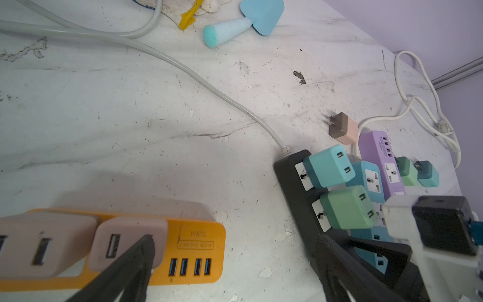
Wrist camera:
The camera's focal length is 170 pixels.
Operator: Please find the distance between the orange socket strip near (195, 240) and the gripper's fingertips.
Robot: roughly 3.2 in
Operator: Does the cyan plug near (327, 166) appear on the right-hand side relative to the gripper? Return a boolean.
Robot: True
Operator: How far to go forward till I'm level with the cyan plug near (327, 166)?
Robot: That'd be 4.1 in.
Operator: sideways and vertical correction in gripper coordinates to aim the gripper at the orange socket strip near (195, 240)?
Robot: You'd move 1.5 in to the left and 2.2 in down.
